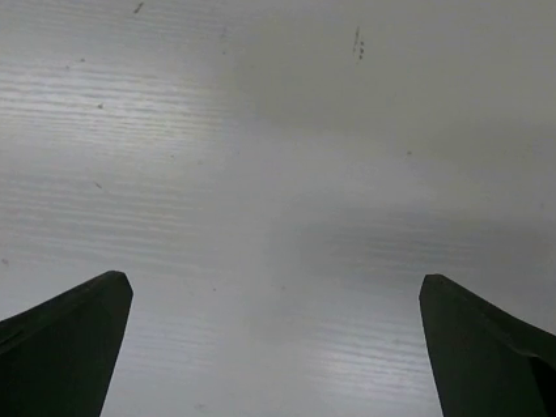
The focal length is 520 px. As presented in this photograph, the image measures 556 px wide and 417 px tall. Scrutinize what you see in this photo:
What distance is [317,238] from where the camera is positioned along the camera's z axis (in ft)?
0.93

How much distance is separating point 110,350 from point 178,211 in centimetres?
15.0

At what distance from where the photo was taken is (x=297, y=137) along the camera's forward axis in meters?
0.27

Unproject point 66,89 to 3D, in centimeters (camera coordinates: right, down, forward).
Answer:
(-11.3, -6.3, 27.7)

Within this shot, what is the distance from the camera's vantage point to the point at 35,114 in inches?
11.00

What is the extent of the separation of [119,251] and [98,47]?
4.33 inches

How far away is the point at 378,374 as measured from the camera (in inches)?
11.51

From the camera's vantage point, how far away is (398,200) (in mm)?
277

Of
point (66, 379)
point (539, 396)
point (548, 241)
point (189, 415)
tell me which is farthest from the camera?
point (189, 415)

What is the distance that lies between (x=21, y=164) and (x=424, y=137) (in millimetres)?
219

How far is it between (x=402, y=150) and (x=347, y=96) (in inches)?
1.62

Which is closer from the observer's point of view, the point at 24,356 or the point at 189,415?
the point at 24,356

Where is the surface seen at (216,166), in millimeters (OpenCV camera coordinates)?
(-33, -22, 279)

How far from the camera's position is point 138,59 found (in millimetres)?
273

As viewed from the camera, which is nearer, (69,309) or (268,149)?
(69,309)

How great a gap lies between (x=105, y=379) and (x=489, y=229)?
21.8 cm

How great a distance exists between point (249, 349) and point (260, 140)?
119 millimetres

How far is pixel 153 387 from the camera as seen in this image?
300 millimetres

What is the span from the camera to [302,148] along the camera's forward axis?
27.5cm

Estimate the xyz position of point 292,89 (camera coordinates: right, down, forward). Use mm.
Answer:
(8, -62, 271)

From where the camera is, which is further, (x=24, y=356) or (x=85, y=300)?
(x=85, y=300)

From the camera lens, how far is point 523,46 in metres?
0.26

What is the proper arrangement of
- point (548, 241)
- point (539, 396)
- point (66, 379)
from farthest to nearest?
point (548, 241) > point (66, 379) > point (539, 396)
